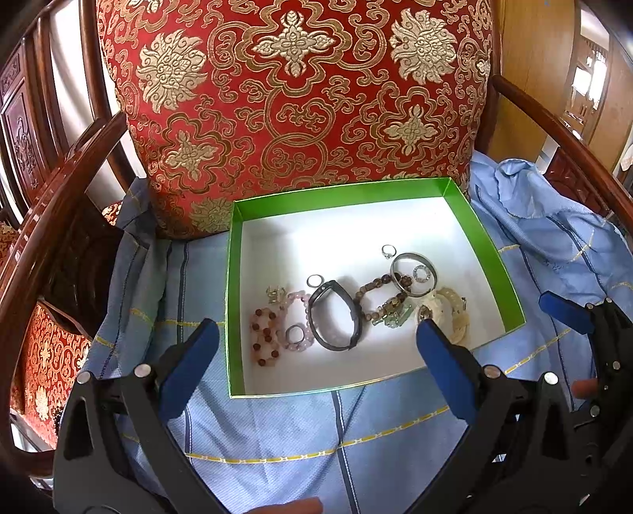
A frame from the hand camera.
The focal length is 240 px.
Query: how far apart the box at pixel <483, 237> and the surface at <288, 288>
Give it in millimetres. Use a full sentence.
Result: Measured point to point, the box at pixel <483, 237> and the surface at <288, 288> are 235 millimetres apart.
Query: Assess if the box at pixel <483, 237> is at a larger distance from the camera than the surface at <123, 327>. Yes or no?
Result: yes
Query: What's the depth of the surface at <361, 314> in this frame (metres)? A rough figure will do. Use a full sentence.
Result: In camera coordinates, the surface at <361, 314> has a depth of 0.24 metres.
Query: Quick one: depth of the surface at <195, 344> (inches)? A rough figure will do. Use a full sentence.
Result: The distance from the camera to the surface at <195, 344> is 3 inches.
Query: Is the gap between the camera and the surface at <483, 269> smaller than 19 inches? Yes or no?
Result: yes
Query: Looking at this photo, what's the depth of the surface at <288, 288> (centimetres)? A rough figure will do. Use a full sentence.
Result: From the lens, the surface at <288, 288> is about 28 centimetres away.
